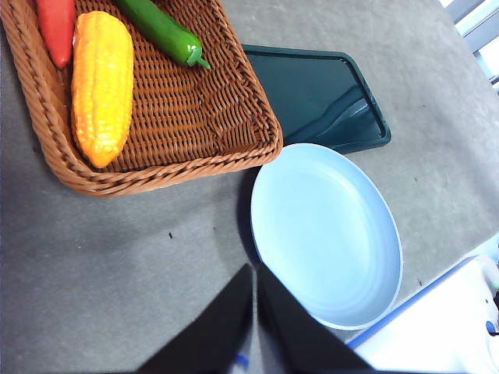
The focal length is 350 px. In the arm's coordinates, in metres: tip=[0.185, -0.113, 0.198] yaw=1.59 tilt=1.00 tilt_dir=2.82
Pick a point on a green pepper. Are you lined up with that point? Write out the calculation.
Green pepper: pixel (164, 32)
Where the gripper would land if lowered straight down: (142, 346)
Offset right in the picture ≈ -0.037 m (as if seen from straight overhead; perspective puts the point's pixel right of the landing spot)
Offset up in the picture ≈ 0.272 m
Picture right, in the arm's axes = (cos(yaw), sin(yaw)) = (cos(1.59), sin(1.59)) = (-0.019, 1.000)
Picture up, in the arm's axes = (-sin(yaw), cos(yaw)) = (-1.000, -0.019)
Move = offset right · picture right + offset up · picture up = -0.037 · (-0.019, 1.000) + 0.272 · (-1.000, -0.019) = (-0.271, -0.042) m
New position = tip + move = (0.185, -0.113) + (-0.271, -0.042) = (-0.086, -0.155) m
Length of the move = √((-0.271)² + (-0.042)²) = 0.274 m
Lined up (within 0.02 m)? 0.274 ≥ 0.02, so no
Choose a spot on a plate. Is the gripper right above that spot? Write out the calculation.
Plate: pixel (327, 234)
Where the gripper would land if lowered straight down: (142, 346)
Offset right in the picture ≈ 0.183 m
Offset up in the picture ≈ 0.126 m
Picture right, in the arm's axes = (cos(yaw), sin(yaw)) = (cos(1.59), sin(1.59)) = (-0.019, 1.000)
Picture up, in the arm's axes = (-sin(yaw), cos(yaw)) = (-1.000, -0.019)
Move = offset right · picture right + offset up · picture up = 0.183 · (-0.019, 1.000) + 0.126 · (-1.000, -0.019) = (-0.129, 0.181) m
New position = tip + move = (0.185, -0.113) + (-0.129, 0.181) = (0.056, 0.068) m
Length of the move = √((-0.129)² + 0.181²) = 0.222 m
Lined up (within 0.02 m)? 0.222 ≥ 0.02, so no
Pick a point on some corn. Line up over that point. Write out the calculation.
Corn: pixel (102, 85)
Where the gripper would land if lowered straight down: (142, 346)
Offset right in the picture ≈ -0.074 m
Offset up in the picture ≈ 0.165 m
Picture right, in the arm's axes = (cos(yaw), sin(yaw)) = (cos(1.59), sin(1.59)) = (-0.019, 1.000)
Picture up, in the arm's axes = (-sin(yaw), cos(yaw)) = (-1.000, -0.019)
Move = offset right · picture right + offset up · picture up = -0.074 · (-0.019, 1.000) + 0.165 · (-1.000, -0.019) = (-0.164, -0.077) m
New position = tip + move = (0.185, -0.113) + (-0.164, -0.077) = (0.021, -0.190) m
Length of the move = √((-0.164)² + (-0.077)²) = 0.181 m
Lined up before the move (within 0.02 m)? 0.181 ≥ 0.02, so no
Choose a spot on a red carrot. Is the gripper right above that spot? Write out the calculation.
Red carrot: pixel (57, 26)
Where the gripper would land if lowered straight down: (142, 346)
Offset right in the picture ≈ -0.120 m
Offset up in the picture ≈ 0.226 m
Picture right, in the arm's axes = (cos(yaw), sin(yaw)) = (cos(1.59), sin(1.59)) = (-0.019, 1.000)
Picture up, in the arm's axes = (-sin(yaw), cos(yaw)) = (-1.000, -0.019)
Move = offset right · picture right + offset up · picture up = -0.120 · (-0.019, 1.000) + 0.226 · (-1.000, -0.019) = (-0.224, -0.124) m
New position = tip + move = (0.185, -0.113) + (-0.224, -0.124) = (-0.039, -0.237) m
Length of the move = √((-0.224)² + (-0.124)²) = 0.256 m
Lined up (within 0.02 m)? 0.256 ≥ 0.02, so no
